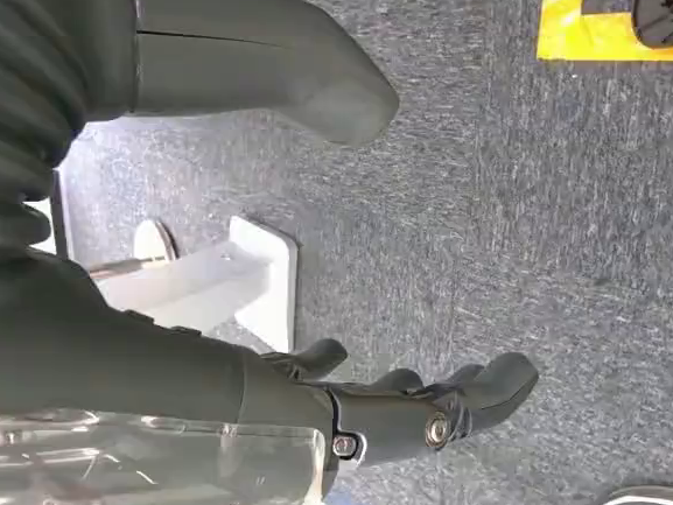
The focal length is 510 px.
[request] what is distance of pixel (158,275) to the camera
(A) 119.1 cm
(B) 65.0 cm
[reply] (A)
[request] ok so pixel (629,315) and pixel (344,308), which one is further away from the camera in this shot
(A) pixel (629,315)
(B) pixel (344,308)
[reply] (B)
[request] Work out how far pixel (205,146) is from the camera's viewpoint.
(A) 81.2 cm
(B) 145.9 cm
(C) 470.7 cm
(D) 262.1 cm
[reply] (B)
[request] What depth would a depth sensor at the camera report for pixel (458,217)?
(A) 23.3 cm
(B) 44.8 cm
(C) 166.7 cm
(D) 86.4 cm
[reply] (D)
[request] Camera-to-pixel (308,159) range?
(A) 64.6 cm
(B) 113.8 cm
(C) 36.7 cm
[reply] (B)
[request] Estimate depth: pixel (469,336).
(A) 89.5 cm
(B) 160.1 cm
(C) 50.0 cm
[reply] (A)
